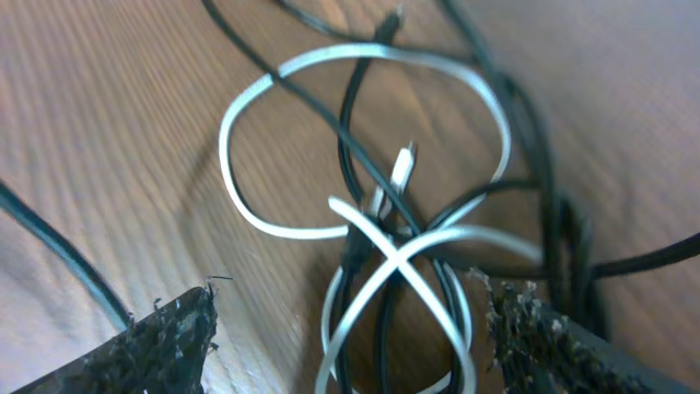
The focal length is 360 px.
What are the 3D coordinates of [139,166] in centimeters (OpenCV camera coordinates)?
(-10.1, -1.4, 17.2)

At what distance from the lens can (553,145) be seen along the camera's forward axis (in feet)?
0.61

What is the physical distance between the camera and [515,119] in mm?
191

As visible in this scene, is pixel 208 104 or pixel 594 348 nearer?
pixel 594 348

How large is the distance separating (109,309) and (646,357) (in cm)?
22.5

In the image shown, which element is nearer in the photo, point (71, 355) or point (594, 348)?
point (594, 348)

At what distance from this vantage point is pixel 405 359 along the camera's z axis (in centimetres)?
14.3

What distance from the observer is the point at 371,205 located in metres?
0.17

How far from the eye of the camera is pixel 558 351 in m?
0.07

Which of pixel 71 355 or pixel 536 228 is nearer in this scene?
pixel 71 355

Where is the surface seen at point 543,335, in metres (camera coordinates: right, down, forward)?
(0.041, 0.029, 0.074)

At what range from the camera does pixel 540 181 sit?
6.94 inches

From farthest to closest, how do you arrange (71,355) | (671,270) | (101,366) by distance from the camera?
1. (671,270)
2. (71,355)
3. (101,366)

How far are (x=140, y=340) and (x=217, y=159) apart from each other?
124 millimetres

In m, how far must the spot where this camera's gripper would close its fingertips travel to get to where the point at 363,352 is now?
0.06

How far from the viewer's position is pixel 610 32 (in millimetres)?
221

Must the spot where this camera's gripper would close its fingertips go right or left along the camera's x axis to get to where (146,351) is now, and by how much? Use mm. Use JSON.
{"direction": "left", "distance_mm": 35}

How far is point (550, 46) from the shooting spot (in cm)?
21.4

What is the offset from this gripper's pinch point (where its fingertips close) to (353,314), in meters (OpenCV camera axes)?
(0.003, 0.015, 0.053)

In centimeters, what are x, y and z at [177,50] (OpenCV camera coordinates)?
(-9.7, -8.3, 20.2)

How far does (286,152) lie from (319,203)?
3.2cm

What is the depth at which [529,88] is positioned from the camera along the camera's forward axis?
20.1cm

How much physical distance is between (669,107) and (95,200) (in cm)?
30.7

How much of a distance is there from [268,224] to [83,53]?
151 millimetres

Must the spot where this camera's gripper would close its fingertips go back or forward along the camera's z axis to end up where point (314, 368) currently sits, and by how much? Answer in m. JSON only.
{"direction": "forward", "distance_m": 0.046}

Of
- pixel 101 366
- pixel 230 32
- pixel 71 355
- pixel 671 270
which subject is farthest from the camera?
pixel 230 32

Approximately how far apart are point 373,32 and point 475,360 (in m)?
0.18
